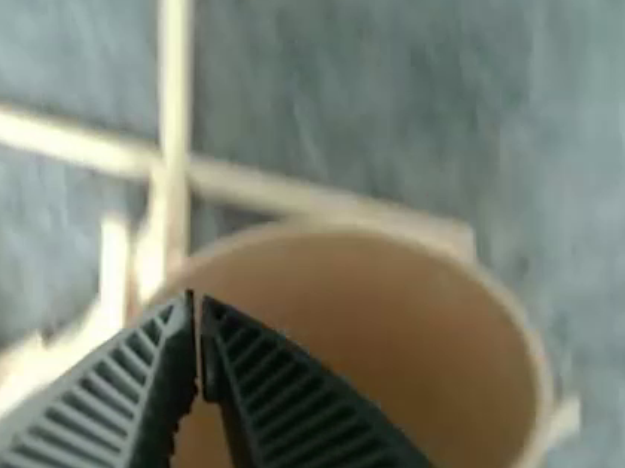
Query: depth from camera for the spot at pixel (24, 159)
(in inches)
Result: 5.9 inches, roughly.
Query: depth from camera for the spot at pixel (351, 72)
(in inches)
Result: 5.9 inches, roughly.
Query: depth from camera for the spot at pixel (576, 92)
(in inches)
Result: 6.2 inches, roughly.
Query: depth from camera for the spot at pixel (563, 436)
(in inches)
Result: 7.6 inches, roughly.
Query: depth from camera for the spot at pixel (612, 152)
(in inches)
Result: 6.4 inches, roughly.
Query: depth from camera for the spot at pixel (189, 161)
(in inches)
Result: 6.2 inches, roughly.
